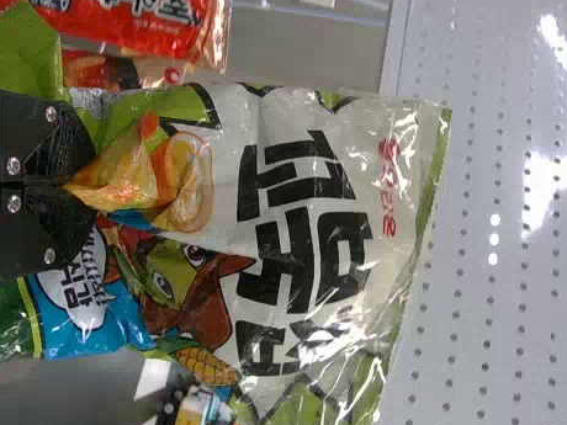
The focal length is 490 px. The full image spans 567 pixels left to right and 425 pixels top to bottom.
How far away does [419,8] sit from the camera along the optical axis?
17.41 inches

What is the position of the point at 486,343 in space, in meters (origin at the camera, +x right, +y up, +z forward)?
(0.149, -0.096, 0.371)

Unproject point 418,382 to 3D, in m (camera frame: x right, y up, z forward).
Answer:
(0.096, -0.121, 0.358)

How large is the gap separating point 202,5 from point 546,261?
34.7 centimetres

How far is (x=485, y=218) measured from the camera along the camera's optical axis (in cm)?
39.6

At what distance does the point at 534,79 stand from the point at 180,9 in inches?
12.46

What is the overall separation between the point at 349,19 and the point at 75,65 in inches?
54.16

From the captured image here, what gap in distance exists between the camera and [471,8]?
448 millimetres

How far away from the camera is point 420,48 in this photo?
433 millimetres

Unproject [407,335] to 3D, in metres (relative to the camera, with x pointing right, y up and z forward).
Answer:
(0.090, -0.090, 0.366)

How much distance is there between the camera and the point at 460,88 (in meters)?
0.425

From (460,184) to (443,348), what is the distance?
0.427ft

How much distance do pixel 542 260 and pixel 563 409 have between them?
0.353 feet

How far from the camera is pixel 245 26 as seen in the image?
1612mm

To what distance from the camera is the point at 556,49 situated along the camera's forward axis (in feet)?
1.461

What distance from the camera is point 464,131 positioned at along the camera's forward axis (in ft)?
1.359

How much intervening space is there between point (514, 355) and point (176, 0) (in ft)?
1.255

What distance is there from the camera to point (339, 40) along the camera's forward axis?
1.601 metres
